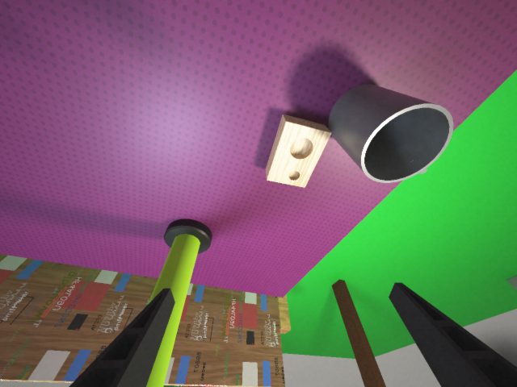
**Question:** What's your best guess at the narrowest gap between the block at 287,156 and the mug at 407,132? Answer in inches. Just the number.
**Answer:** 0.2

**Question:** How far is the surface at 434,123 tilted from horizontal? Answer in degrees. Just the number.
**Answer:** 90

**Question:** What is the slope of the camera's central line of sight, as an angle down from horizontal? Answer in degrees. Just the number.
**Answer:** 52

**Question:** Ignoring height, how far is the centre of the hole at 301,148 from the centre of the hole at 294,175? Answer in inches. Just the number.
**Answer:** 1.6

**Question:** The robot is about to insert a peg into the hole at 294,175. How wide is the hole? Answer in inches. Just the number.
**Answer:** 0.6

